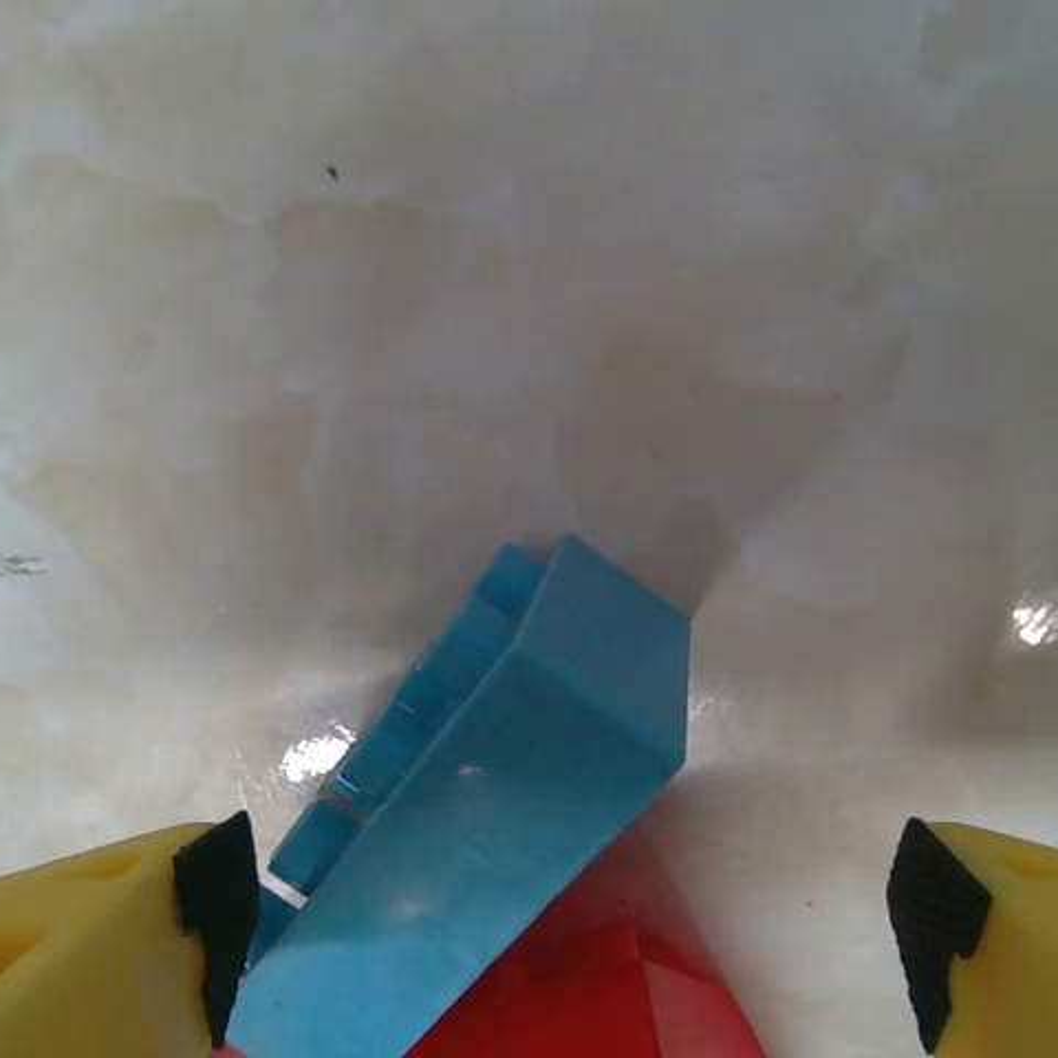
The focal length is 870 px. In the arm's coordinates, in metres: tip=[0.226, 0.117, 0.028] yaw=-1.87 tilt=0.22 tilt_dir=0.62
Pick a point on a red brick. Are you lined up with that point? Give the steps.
Red brick: pixel (598, 1006)
Where the gripper would land: (570, 866)
Gap right in the image ~ 0.002 m
Gap up in the image ~ -0.024 m
Image right, in the arm's axes = (cos(yaw), sin(yaw)) = (cos(-1.87), sin(-1.87)) = (-0.295, -0.956)
Image up, in the arm's axes = (-sin(yaw), cos(yaw)) = (0.956, -0.295)
Move = gap right * image right + gap up * image up = 0.002 * (-0.295, -0.956) + (-0.024) * (0.956, -0.295) = (-0.024, 0.005) m
New position = tip + move = (0.226, 0.117) + (-0.024, 0.005) = (0.202, 0.122) m
Distance to move = sqrt((-0.024)**2 + 0.005**2) = 0.025 m
Lined up (within 0.02 m)? 0.025 >= 0.02, so no
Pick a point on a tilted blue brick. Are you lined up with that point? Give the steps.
Tilted blue brick: pixel (499, 860)
Where the gripper would land: (570, 866)
Gap right in the image ~ -0.006 m
Gap up in the image ~ 0.008 m
Image right, in the arm's axes = (cos(yaw), sin(yaw)) = (cos(-1.87), sin(-1.87)) = (-0.295, -0.956)
Image up, in the arm's axes = (-sin(yaw), cos(yaw)) = (0.956, -0.295)
Move = gap right * image right + gap up * image up = -0.006 * (-0.295, -0.956) + 0.008 * (0.956, -0.295) = (0.009, 0.003) m
New position = tip + move = (0.226, 0.117) + (0.009, 0.003) = (0.235, 0.120) m
Distance to move = sqrt(0.009**2 + 0.003**2) = 0.009 m
Lined up (within 0.02 m)? 0.009 < 0.02, so yes
